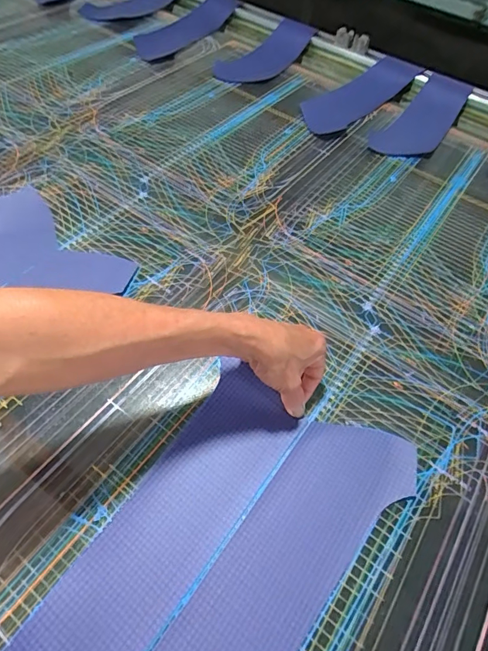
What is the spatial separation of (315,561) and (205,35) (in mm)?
1028

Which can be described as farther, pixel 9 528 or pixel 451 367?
pixel 451 367

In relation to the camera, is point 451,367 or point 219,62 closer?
point 451,367

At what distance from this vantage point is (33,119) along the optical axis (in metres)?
0.733

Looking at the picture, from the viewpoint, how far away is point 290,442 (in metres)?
0.435

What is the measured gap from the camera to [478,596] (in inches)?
14.53

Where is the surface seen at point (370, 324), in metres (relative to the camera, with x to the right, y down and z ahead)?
(0.161, -0.001, 0.530)

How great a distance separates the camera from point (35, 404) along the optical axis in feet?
1.439

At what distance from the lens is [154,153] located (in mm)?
695

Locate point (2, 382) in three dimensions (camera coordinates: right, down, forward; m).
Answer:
(-0.158, 0.037, 0.274)

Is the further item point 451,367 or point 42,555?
point 451,367

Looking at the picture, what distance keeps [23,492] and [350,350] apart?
1.232 ft

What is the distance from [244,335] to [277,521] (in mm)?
181

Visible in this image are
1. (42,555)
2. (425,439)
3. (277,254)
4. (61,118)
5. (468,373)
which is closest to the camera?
(42,555)

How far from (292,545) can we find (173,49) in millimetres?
937

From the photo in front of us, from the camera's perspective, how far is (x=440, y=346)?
0.517m

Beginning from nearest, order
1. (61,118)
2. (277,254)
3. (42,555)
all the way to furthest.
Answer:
(42,555) < (277,254) < (61,118)

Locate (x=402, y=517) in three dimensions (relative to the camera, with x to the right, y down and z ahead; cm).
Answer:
(15.2, 18.4, 40.0)

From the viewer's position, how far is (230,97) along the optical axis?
0.802 metres

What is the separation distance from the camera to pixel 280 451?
428 millimetres

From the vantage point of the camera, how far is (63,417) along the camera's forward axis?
0.434m

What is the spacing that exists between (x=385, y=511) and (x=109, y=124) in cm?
72.5

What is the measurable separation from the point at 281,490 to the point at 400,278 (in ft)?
1.092
